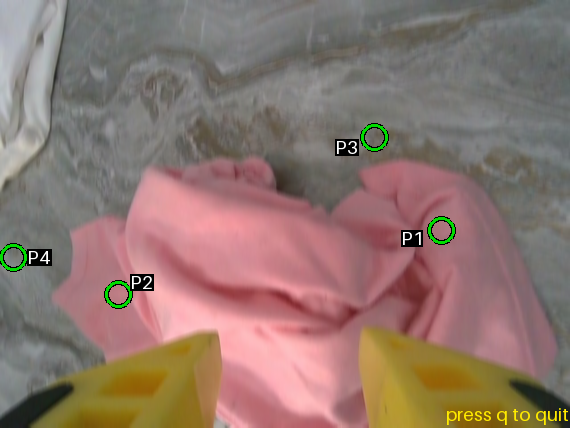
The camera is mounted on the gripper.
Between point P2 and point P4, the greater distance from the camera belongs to point P4.
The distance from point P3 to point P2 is 241 mm.
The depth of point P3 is 238 mm.
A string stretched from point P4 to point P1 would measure 429 mm.
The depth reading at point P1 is 189 mm.
